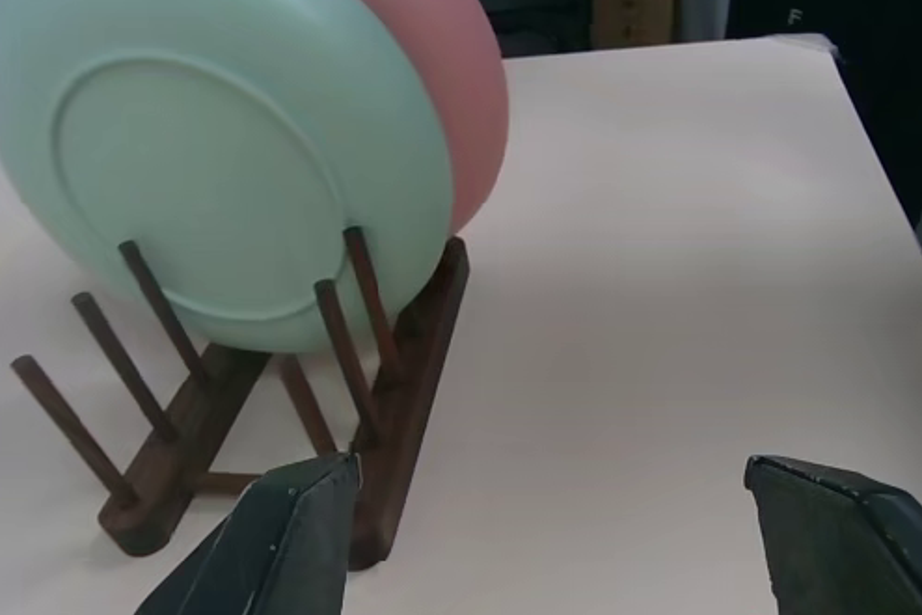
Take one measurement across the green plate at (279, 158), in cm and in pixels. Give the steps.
Real size ≈ 16.6 cm
Edge pixels: (0, 158), (447, 158)
Size in the image = 447 − 0 = 447 px
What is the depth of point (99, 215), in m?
0.277
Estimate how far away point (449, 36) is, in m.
0.250
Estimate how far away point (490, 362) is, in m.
0.341
